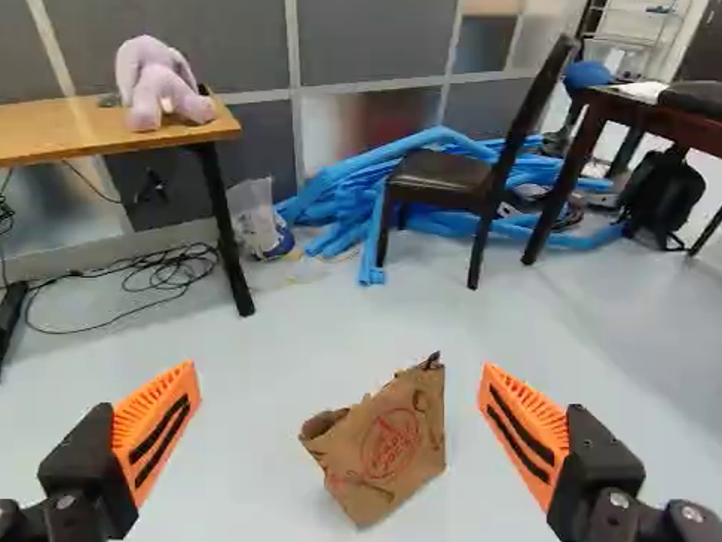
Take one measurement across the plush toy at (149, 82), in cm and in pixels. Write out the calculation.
True size ≈ 21.4 cm
Endpoints: (118, 86), (194, 77)
Size in the image = sqrt((194 - 118)^2 + (86 - 77)^2) = 77 px
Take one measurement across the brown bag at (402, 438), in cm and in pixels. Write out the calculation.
True size ≈ 33.7 cm
Endpoints: (325, 479), (444, 416)
Size in the image = sqrt((444 - 325)^2 + (479 - 416)^2) = 135 px
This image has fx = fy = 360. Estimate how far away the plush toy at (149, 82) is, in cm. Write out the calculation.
Distance from the camera = focal length * true size / size in the image = 360 * 21.4 / 77 = 100.1 cm
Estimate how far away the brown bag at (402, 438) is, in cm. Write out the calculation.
Distance from the camera = focal length * true size / size in the image = 360 * 33.7 / 135 = 89.9 cm
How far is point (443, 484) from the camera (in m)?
0.95
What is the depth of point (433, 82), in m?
1.81
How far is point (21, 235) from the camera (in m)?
1.45
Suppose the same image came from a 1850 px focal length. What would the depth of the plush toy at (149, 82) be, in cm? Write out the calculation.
Distance from the camera = focal length * true size / size in the image = 1850 * 21.4 / 77 = 514.2 cm
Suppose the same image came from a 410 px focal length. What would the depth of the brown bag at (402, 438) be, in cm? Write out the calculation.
Distance from the camera = focal length * true size / size in the image = 410 * 33.7 / 135 = 102.3 cm
